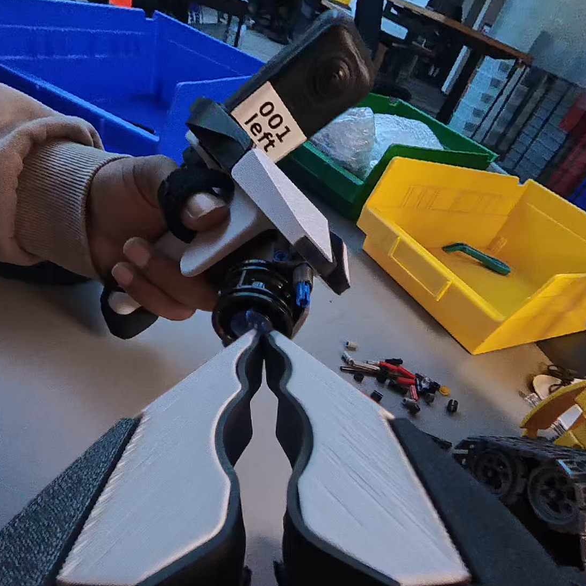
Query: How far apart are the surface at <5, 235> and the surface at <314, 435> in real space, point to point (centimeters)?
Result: 26.0 centimeters.
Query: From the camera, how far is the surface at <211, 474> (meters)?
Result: 0.075 meters.
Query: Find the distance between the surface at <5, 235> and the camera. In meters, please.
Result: 0.265 meters.
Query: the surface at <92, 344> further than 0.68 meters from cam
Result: No.
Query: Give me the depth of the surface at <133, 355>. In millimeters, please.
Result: 277 millimeters.
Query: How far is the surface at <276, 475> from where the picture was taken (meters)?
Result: 0.237 meters.
